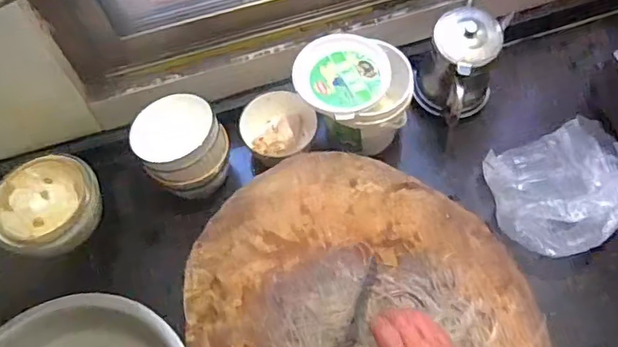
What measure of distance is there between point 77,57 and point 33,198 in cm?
20.4

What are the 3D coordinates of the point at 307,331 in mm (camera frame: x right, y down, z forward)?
(-1, 172, 596)

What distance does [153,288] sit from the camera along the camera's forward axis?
0.76 m

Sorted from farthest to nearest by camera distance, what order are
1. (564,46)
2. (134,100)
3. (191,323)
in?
(564,46) → (134,100) → (191,323)

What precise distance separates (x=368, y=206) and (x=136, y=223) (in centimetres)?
34.1

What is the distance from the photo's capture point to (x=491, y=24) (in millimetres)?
705

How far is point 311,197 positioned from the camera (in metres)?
0.67

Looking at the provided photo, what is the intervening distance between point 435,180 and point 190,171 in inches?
14.56

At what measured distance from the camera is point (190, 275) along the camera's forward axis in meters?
0.64

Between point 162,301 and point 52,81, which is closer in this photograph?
point 52,81

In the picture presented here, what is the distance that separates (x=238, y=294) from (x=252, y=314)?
30 mm

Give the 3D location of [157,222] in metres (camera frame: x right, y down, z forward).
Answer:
(-0.217, 0.069, 0.771)

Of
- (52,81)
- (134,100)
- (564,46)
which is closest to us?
(52,81)

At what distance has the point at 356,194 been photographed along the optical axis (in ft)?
2.17

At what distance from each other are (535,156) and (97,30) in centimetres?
60.2

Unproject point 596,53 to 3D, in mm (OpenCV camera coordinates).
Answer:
(451, -188, 821)

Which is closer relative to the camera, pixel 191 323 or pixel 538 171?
pixel 191 323

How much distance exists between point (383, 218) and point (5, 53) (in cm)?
49.4

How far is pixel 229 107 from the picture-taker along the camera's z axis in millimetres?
764

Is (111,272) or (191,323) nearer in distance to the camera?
(191,323)

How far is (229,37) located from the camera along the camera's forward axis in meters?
0.74

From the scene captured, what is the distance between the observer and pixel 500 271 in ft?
2.02

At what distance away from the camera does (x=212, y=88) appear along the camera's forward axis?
753 millimetres
